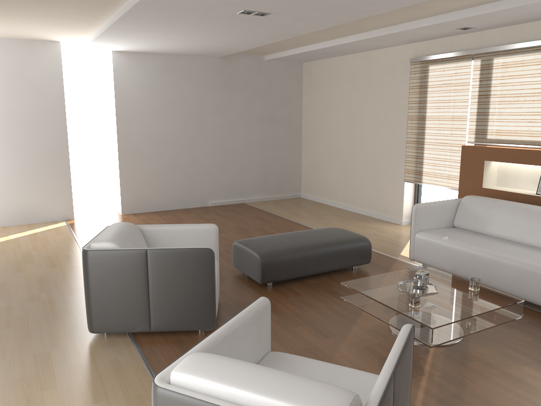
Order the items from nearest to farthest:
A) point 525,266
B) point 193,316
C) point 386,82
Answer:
point 193,316
point 525,266
point 386,82

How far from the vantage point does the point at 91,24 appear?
5.39 metres

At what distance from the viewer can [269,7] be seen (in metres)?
4.22

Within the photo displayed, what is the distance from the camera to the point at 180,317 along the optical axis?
3307 mm

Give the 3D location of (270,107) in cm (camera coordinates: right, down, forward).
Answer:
(0, -172, 846)

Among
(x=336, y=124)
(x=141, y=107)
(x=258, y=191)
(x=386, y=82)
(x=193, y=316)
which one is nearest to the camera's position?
(x=193, y=316)

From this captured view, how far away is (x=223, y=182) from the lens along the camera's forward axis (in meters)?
8.25

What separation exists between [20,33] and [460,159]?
18.9 ft

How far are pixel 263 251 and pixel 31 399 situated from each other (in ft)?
7.22

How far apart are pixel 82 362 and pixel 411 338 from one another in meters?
2.11

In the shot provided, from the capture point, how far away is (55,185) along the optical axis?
273 inches

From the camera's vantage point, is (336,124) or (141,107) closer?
(141,107)

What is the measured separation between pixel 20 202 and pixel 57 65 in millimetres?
2034

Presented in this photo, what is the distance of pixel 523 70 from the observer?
4980mm

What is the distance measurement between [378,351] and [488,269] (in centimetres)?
158

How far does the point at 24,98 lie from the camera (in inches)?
258

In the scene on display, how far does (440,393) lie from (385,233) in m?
3.73

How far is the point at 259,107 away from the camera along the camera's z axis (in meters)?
8.35

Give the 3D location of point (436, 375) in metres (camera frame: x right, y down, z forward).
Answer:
(1.01, 1.05, 2.86)

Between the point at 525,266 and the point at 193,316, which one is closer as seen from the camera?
the point at 193,316

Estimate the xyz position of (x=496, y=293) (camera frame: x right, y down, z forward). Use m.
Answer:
(1.63, 0.65, 3.37)

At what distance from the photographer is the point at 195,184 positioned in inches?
315

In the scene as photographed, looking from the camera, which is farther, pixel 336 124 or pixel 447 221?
pixel 336 124
